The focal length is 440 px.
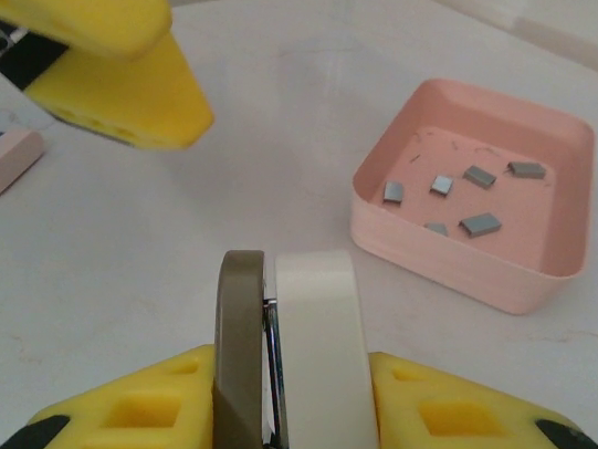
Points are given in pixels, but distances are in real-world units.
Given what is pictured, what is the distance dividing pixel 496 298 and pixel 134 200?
0.770 feet

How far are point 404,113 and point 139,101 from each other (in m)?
0.23

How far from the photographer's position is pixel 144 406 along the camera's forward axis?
2.75 inches

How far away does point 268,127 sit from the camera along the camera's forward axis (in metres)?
0.37

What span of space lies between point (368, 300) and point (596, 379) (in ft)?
0.40

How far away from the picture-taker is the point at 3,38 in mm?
155

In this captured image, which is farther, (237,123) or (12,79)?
(237,123)

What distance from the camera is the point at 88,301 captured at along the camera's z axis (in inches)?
9.29

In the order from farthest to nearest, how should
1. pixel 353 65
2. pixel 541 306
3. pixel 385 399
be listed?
pixel 353 65 → pixel 541 306 → pixel 385 399

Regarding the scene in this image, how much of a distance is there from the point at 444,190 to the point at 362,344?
0.26m

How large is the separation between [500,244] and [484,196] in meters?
0.05

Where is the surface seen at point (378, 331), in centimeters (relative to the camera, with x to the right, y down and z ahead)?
(4.3, 5.7, 23.6)

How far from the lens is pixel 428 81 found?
349 millimetres

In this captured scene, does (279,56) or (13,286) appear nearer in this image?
(13,286)

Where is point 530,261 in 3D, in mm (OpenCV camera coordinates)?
(147, 23, 277)

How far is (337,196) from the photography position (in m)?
0.31

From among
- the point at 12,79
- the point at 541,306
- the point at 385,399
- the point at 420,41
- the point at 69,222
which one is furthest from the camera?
the point at 420,41

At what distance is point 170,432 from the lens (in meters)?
0.06

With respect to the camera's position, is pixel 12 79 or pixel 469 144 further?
pixel 469 144

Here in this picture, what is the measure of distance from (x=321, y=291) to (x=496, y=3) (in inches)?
25.08

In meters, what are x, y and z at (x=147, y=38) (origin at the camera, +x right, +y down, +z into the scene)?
(-0.031, -0.038, 0.086)

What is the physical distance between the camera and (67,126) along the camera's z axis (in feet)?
1.15

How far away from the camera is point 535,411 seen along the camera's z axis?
0.220 ft
